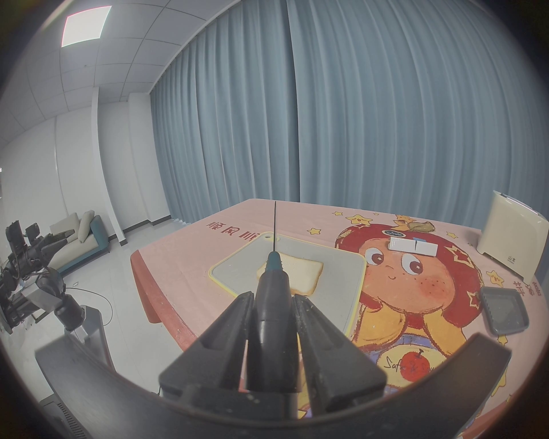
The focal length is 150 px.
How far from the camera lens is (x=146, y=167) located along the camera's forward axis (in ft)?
7.328

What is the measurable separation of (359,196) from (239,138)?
1.130 m

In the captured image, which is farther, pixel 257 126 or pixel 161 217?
pixel 161 217

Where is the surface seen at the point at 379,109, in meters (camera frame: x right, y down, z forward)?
(0.630, -0.659, 0.642)

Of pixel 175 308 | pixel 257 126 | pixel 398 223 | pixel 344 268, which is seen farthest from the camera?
pixel 257 126

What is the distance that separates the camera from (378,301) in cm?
17.2

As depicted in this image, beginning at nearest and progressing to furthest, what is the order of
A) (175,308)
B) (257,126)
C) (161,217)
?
(175,308)
(257,126)
(161,217)

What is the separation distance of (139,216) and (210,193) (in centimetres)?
228.0

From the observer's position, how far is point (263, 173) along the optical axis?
4.092 feet

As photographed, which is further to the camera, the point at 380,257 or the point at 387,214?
the point at 387,214

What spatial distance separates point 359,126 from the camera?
2.434ft

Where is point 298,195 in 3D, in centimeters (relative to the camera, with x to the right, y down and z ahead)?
(19.0, -18.5, 114.1)

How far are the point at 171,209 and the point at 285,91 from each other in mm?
2921

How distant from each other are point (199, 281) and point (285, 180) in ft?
3.265

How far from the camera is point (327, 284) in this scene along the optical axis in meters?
0.218

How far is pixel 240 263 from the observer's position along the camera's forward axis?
286 mm

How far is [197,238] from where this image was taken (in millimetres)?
401

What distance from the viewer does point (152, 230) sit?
240.6 centimetres

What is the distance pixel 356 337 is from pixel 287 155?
107.0 cm

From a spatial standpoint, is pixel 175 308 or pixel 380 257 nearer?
pixel 175 308

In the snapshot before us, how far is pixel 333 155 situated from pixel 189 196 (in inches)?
80.94

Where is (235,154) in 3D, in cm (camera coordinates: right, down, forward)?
(-37.1, -62.4, 132.6)

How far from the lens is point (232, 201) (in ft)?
5.233
